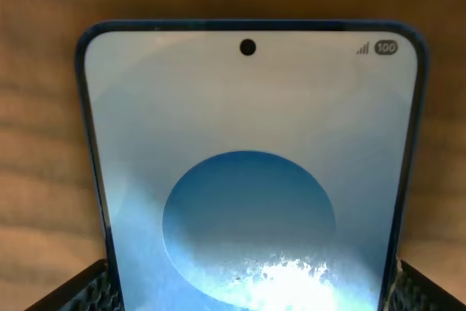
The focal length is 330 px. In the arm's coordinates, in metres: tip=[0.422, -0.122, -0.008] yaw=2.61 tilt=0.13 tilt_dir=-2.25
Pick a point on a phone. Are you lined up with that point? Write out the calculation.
Phone: pixel (253, 114)
Where the gripper would land: (250, 280)
Offset right in the picture ≈ 0.001 m
Offset up in the picture ≈ 0.050 m
Picture right, in the arm's axes = (cos(yaw), sin(yaw)) = (cos(2.61), sin(2.61)) = (-0.862, 0.507)
Picture up, in the arm's axes = (-sin(yaw), cos(yaw)) = (-0.507, -0.862)
Move = offset right × picture right + offset up × picture up = 0.001 × (-0.862, 0.507) + 0.050 × (-0.507, -0.862) = (-0.026, -0.043) m
Target = tip + move = (0.422, -0.122) + (-0.026, -0.043) = (0.396, -0.165) m
Distance to move = √((-0.026)² + (-0.043)²) = 0.050 m
Lined up (within 0.02 m)? 0.050 ≥ 0.02, so no
